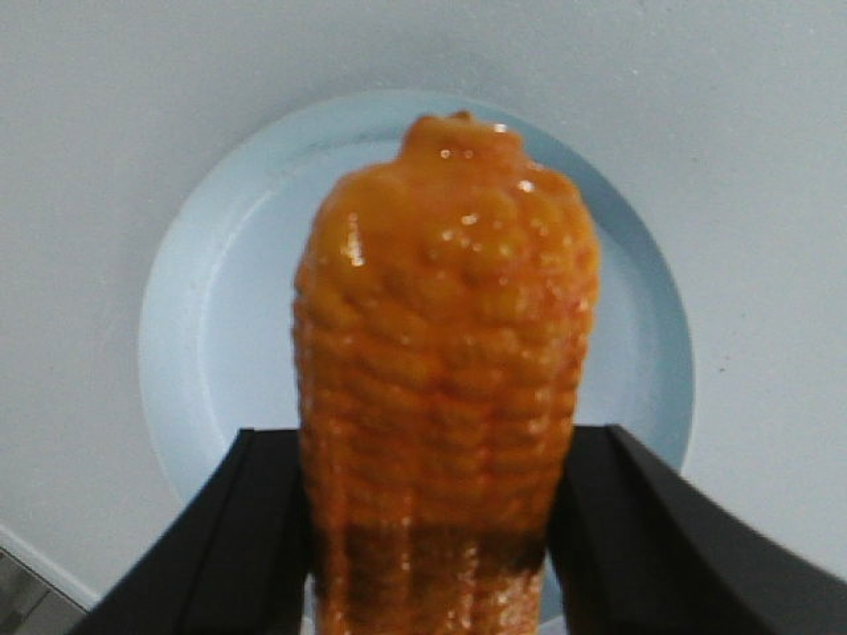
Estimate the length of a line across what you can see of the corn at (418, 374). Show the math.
True size ≈ 3.9 cm
Edge pixels: (298, 370), (578, 380)
Size in pixels = sqrt((578 - 298)^2 + (380 - 370)^2) = 280 px
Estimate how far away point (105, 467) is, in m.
0.26
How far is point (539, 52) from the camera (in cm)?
21.6
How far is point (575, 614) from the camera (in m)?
0.09
